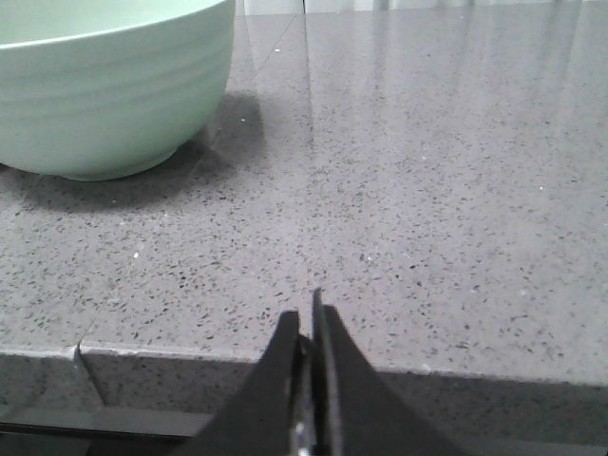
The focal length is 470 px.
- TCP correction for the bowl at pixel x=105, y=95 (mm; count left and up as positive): 99, 46
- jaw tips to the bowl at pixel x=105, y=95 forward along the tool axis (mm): 137
